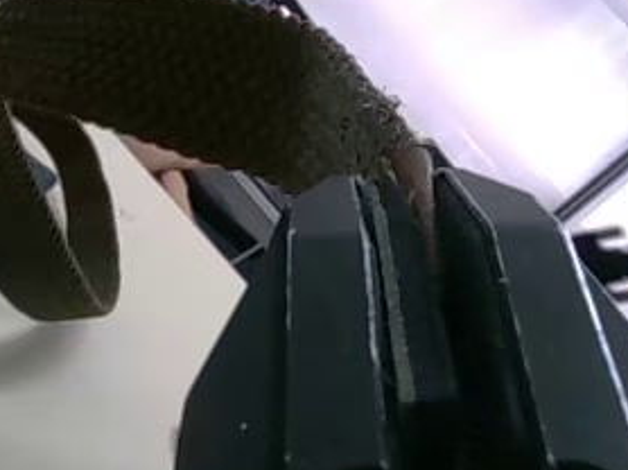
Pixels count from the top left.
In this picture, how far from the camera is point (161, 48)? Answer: Maybe 11.3 cm.
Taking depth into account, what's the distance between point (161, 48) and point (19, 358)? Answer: It's about 27.9 cm.
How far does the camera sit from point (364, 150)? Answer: Its depth is about 10.4 cm.
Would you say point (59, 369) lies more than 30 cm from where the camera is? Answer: Yes
